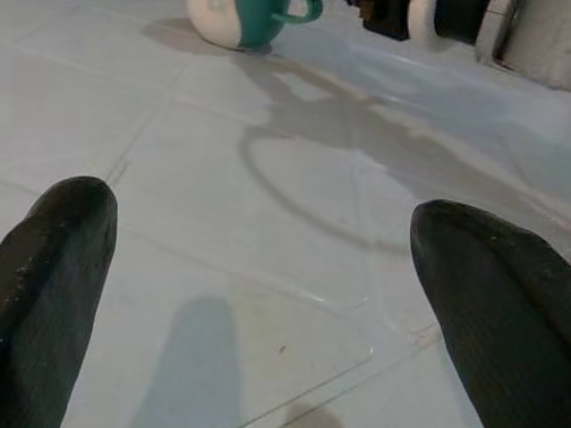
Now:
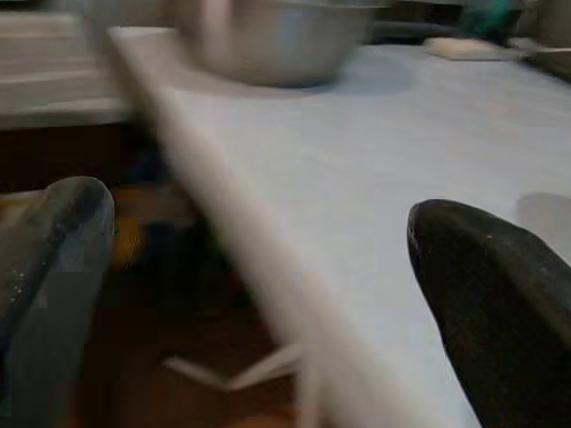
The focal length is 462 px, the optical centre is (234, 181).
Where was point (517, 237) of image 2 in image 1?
on the gripper
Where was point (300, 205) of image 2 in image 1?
out of view
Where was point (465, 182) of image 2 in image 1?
[183, 76]
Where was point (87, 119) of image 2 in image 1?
out of view
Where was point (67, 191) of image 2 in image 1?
on the gripper
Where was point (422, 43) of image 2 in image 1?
out of view
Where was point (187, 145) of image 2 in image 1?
out of view
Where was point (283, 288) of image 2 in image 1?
out of view
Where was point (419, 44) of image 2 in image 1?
out of view
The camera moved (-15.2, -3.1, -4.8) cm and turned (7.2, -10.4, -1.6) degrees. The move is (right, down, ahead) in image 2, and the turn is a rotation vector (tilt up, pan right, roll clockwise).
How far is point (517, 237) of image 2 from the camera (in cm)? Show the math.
Match in image 1: it moves with the camera, so can't triangulate
Depth ≈ 7.6 cm
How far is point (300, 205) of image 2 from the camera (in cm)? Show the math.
Match in image 1: out of view, so can't triangulate
Depth ≈ 29.4 cm
